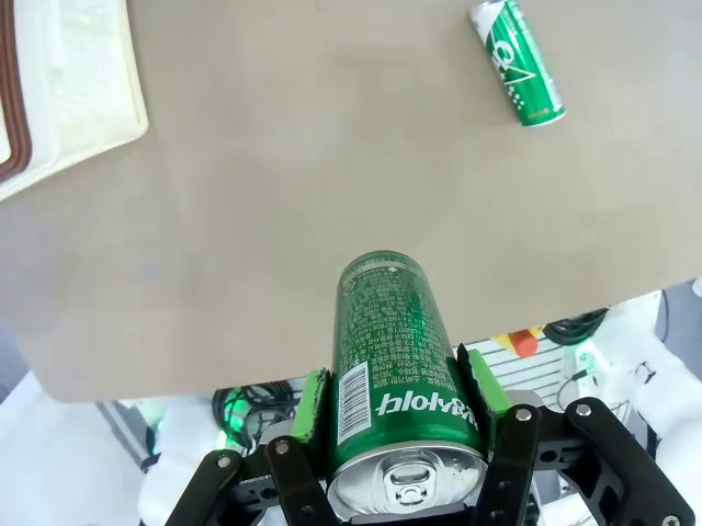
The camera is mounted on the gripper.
How far is pixel 630,379 from me, looking through this camera (centimeters)? Leave out the unit.

54.0

How far is the can located at 518,61 from me, looking through this camera (centimeters)? Leave out the unit.

30.6

How far is pixel 227,224 from me, looking through this camera (centimeters)? Leave out the unit.

41.2

How far is pixel 385,352 from me, looking through this camera (centimeters)? Leave out the unit.

12.5

How far is pixel 575,83 from me, looking through this camera (centimeters)? Leave out the unit.

35.6

How far is pixel 621,334 from me, looking through this camera (centimeters)? Leave out the unit.

59.6

